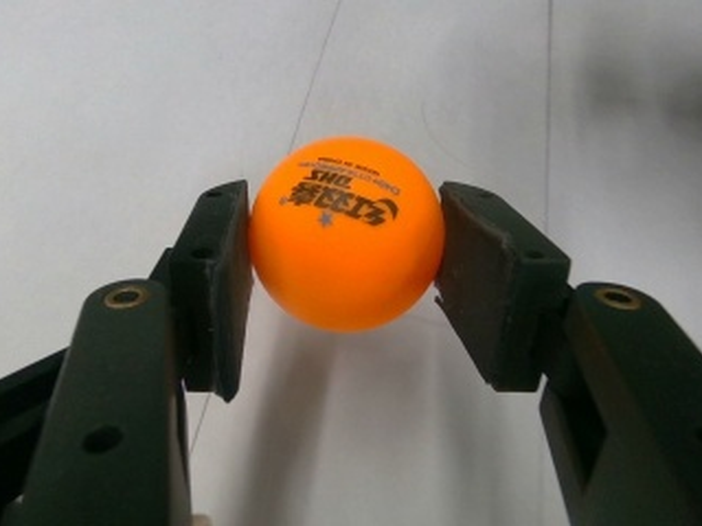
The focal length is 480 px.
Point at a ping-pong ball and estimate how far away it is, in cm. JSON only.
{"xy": [347, 215], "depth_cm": 7.5}
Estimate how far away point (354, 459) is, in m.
0.12
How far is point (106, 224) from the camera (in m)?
0.15
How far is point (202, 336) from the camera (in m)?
0.07
